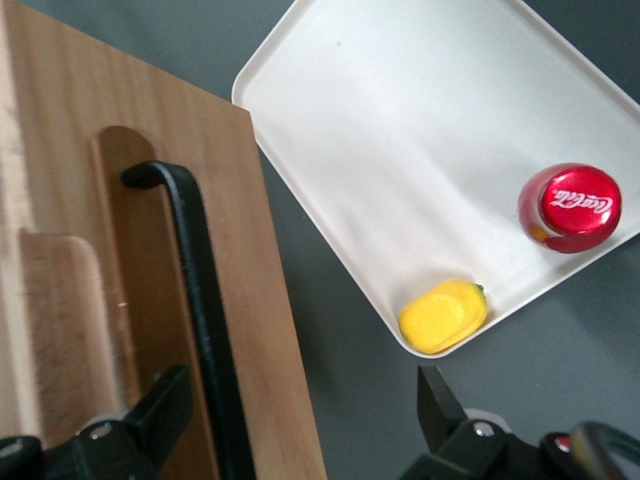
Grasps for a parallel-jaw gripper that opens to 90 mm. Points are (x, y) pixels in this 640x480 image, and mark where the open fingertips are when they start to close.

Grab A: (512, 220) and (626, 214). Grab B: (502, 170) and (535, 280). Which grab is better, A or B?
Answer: A

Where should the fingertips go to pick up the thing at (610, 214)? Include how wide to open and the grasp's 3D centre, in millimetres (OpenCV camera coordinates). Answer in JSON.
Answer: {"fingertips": [[539, 155], [586, 266]], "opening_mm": 80, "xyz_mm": [160, -21, 258]}

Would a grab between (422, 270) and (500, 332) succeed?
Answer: Yes

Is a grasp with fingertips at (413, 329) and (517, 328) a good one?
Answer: No

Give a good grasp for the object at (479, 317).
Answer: [[408, 289], [490, 327]]

